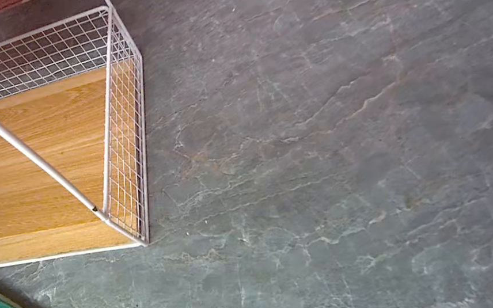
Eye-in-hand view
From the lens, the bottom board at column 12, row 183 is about 363 millimeters away.
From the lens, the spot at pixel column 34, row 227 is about 340 millimeters away.
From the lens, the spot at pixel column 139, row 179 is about 353 millimeters away.
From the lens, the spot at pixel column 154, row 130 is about 378 millimeters away.
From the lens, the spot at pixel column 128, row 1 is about 458 millimeters away.
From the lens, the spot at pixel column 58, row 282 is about 331 millimeters away.
